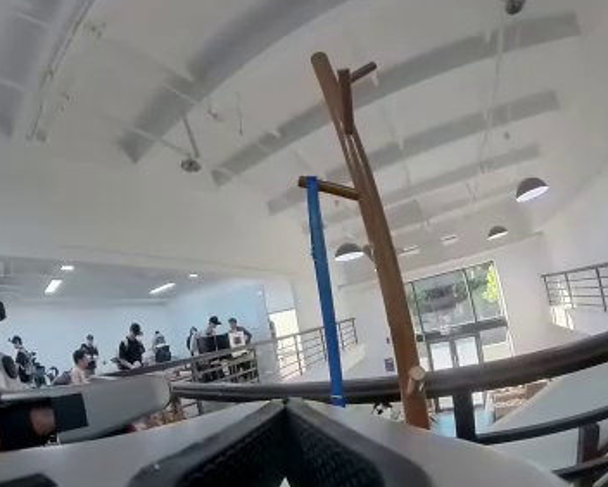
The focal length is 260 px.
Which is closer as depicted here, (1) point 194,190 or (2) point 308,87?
(2) point 308,87

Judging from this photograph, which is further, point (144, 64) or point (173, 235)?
point (173, 235)

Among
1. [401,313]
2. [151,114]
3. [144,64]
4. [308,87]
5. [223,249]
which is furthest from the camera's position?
[223,249]

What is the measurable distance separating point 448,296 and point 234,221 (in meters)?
5.514

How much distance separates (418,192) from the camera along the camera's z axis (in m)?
5.170

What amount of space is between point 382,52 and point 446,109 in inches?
59.11

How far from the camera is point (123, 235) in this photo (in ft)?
9.686

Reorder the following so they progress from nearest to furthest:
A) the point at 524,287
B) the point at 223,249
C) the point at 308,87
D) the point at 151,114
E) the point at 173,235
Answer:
the point at 151,114
the point at 308,87
the point at 173,235
the point at 223,249
the point at 524,287

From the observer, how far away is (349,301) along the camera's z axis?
6.648 m

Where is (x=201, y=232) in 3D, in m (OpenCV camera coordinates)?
(-1.631, -0.202, 3.986)

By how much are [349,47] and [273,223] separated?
3503 millimetres

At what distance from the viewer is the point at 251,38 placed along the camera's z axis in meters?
2.136

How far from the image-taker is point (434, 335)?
628.1 cm

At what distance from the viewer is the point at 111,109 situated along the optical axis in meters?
2.255

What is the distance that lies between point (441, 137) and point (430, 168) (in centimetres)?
82.6

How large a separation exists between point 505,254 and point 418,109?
442.1 centimetres

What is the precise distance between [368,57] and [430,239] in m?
4.848

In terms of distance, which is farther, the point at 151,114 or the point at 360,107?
the point at 360,107

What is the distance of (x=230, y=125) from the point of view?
3.134 metres

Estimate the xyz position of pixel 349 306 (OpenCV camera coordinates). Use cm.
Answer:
(120.9, 162.8, 662.3)

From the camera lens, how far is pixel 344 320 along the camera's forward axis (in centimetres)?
639.4

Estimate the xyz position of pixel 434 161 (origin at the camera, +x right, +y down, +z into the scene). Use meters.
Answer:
(2.362, -1.524, 4.495)

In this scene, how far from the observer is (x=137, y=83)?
214.6 centimetres
